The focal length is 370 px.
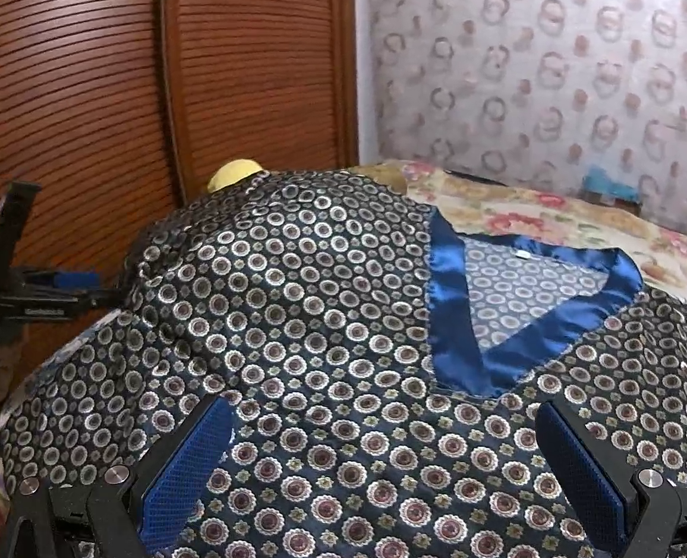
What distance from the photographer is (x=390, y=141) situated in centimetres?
226.7

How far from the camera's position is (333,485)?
167 millimetres

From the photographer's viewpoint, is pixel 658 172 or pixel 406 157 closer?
pixel 658 172

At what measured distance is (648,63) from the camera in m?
1.135

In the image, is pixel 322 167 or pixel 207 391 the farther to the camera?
pixel 322 167

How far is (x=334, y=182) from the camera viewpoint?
387 millimetres

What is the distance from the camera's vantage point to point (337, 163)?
140.9 cm

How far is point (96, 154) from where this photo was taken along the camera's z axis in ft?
2.213

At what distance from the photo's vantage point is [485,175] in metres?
2.006

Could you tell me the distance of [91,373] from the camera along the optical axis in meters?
0.242

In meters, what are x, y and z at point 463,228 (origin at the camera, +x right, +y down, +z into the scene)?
(0.361, -0.155, 1.057)

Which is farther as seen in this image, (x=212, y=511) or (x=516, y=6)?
(x=516, y=6)

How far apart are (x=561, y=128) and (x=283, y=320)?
2.014 meters

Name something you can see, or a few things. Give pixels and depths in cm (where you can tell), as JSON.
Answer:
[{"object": "floral bedspread", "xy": [542, 214], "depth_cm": 113.3}, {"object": "shiny blue V-neck band", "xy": [544, 341]}]

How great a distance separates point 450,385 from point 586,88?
6.667 feet

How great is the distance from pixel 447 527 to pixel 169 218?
1.278ft

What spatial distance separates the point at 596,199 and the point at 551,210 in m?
0.664

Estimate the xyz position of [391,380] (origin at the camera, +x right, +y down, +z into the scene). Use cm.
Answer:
(3.0, 6.5, 22.7)
